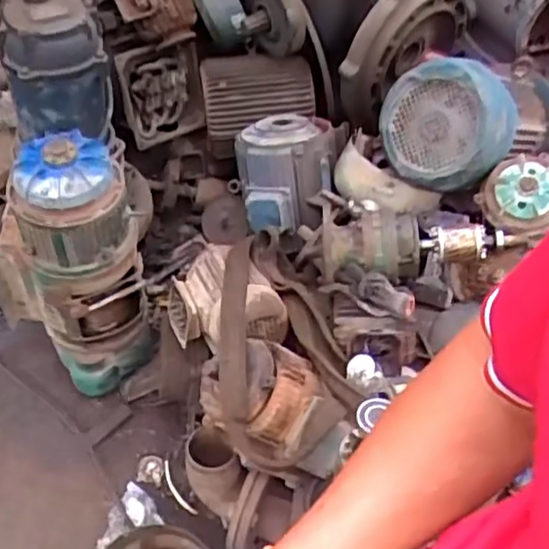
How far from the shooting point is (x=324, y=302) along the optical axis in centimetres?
130.4

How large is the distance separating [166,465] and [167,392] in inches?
7.14

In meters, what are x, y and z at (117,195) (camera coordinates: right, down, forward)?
(-0.269, -0.136, 1.170)

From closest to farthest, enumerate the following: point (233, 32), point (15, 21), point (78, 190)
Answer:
point (78, 190) < point (15, 21) < point (233, 32)

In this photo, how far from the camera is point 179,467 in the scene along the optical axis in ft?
4.694

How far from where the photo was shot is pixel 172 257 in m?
1.719

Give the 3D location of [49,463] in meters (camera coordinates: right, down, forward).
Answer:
(-0.477, 0.400, 1.416)

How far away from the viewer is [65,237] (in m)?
1.151

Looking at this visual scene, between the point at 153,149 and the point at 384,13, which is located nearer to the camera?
the point at 384,13

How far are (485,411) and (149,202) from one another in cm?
139.1

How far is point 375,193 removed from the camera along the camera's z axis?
1.309 m

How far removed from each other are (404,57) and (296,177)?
0.313 meters

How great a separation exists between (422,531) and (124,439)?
42.56 inches

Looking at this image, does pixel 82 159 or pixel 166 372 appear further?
pixel 166 372

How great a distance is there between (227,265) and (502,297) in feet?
2.915

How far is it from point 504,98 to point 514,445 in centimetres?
92.0

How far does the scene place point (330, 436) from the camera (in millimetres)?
1103

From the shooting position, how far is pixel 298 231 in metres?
1.419

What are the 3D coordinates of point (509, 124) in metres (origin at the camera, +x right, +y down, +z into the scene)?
(0.422, -0.269, 1.242)

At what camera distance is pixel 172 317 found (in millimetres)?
1324

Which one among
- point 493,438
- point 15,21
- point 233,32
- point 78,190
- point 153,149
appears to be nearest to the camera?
point 493,438

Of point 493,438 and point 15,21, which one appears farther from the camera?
point 15,21

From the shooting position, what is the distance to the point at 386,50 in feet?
4.271
